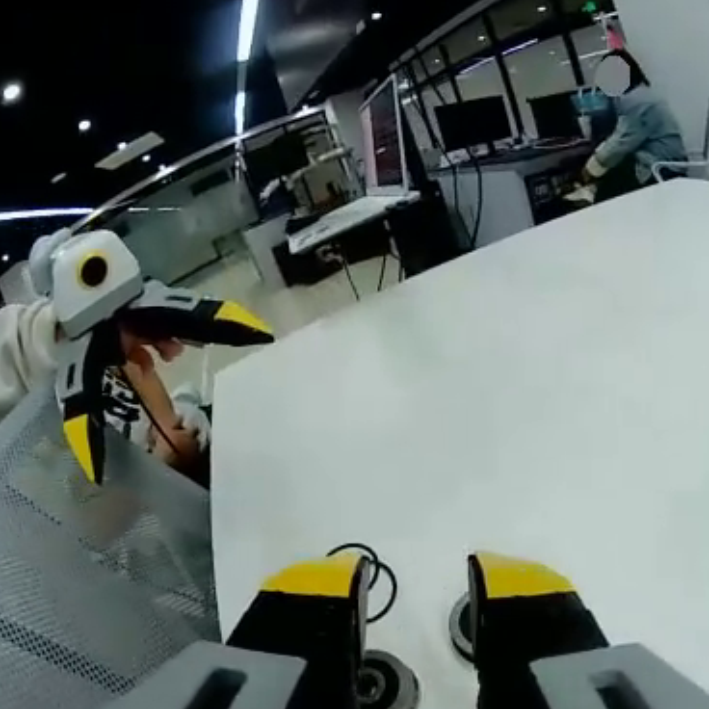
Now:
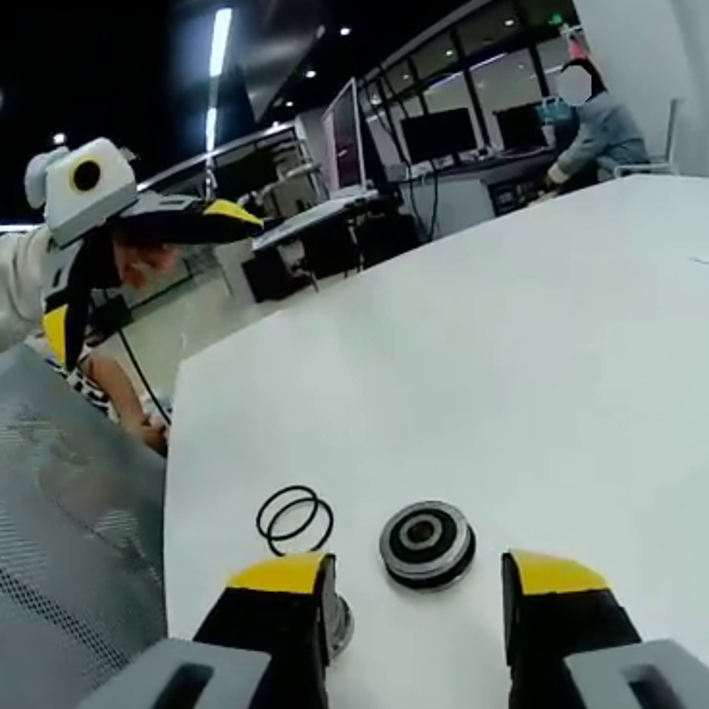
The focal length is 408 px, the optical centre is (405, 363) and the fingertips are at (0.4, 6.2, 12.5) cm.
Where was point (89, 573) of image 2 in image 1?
[141, 627]
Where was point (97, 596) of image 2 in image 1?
[149, 646]
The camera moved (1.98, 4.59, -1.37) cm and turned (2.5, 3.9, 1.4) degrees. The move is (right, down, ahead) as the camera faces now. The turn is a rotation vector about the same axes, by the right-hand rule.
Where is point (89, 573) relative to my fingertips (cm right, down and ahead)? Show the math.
In image 1: (141, 627)
Lens distortion: too large to triangulate
Depth by eye ≈ 17.7 cm
Right of the camera ≈ -20.3 cm
Down from the camera ≈ 13.5 cm
Offset = (right, down, depth) - fingertips = (-20.3, 13.5, 17.7) - (0.4, 6.2, 12.5) = (-20.7, 7.3, 5.2) cm
If I closed now, would that point be between the fingertips? no
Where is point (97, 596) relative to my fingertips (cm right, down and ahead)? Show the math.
In image 1: (149, 646)
Lens distortion: too large to triangulate
Depth by eye ≈ 16.8 cm
Right of the camera ≈ -19.2 cm
Down from the camera ≈ 14.6 cm
Offset = (right, down, depth) - fingertips = (-19.2, 14.6, 16.8) - (0.4, 6.2, 12.5) = (-19.6, 8.4, 4.3) cm
If I closed now, would that point be between the fingertips? no
